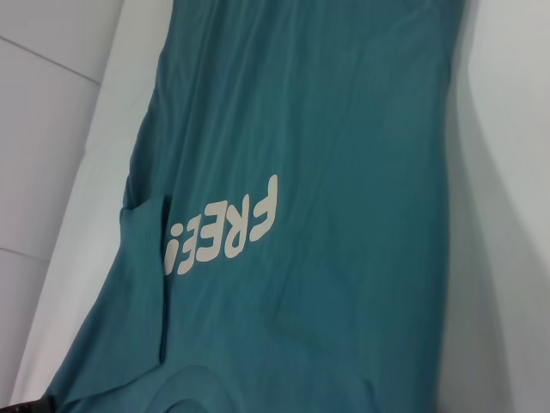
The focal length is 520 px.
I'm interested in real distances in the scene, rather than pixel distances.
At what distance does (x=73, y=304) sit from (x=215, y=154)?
41.9cm

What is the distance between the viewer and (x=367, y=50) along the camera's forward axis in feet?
1.125

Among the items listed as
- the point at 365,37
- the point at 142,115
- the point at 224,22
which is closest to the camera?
the point at 365,37

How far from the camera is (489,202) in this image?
0.793 feet

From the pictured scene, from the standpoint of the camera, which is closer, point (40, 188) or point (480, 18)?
point (480, 18)

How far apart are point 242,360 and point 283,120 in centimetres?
17.8

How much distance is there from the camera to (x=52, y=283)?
91.4 centimetres

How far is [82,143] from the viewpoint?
3.640 feet

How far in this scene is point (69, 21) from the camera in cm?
114.0

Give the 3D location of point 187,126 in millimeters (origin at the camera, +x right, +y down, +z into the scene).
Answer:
(-98, -89, 557)

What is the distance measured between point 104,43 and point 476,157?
43.60 inches

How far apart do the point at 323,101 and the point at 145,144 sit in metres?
0.354

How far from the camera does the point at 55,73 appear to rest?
1.102 metres

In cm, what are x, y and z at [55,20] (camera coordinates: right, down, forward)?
(-47.8, -40.3, 112.1)

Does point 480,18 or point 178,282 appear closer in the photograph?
point 480,18

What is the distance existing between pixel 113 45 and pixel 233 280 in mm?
921

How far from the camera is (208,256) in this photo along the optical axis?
43.0 centimetres

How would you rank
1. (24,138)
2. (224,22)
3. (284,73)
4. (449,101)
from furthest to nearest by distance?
1. (24,138)
2. (224,22)
3. (284,73)
4. (449,101)

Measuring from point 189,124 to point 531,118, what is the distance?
0.378 m

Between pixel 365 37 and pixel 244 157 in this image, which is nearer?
pixel 365 37

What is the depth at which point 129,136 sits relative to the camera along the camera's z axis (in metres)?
0.805

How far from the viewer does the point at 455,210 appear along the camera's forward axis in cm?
25.6

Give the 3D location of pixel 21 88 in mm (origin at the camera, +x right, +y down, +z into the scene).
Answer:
(-517, -242, 1051)
